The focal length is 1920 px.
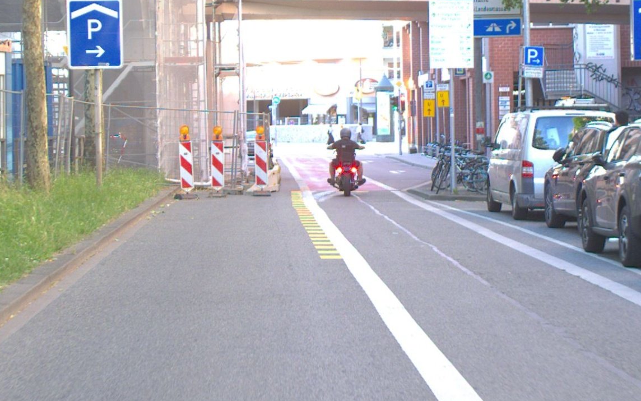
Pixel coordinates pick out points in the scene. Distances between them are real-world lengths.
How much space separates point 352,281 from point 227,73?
132 feet

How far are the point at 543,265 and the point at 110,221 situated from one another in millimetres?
7118

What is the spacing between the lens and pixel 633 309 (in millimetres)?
16744

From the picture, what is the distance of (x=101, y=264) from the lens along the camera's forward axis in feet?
70.7

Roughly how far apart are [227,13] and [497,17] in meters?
10.9

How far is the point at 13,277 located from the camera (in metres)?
17.2

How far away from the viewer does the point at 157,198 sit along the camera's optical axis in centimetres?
3644

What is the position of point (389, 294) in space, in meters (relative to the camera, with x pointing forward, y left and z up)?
(18.14, -0.64, -0.88)

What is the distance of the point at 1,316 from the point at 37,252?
5.03 meters

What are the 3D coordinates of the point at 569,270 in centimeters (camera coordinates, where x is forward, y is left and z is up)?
(2101, -271, -76)

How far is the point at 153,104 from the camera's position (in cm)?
5818

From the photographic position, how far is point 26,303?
15.8 m

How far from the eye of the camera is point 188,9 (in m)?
48.7

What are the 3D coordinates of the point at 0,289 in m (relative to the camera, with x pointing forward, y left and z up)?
(16.03, 2.68, -0.74)

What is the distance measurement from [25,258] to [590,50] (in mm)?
57450

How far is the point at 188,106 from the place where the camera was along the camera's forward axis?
1913 inches

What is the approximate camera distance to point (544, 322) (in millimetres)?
15713

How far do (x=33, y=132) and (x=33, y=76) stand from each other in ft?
3.71
